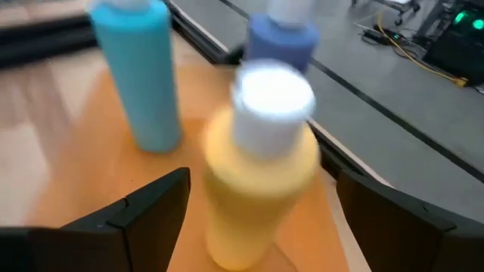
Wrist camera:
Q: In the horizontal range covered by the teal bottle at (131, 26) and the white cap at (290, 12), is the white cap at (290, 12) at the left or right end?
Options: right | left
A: right
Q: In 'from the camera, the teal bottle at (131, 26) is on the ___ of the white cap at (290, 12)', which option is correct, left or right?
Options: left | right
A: left
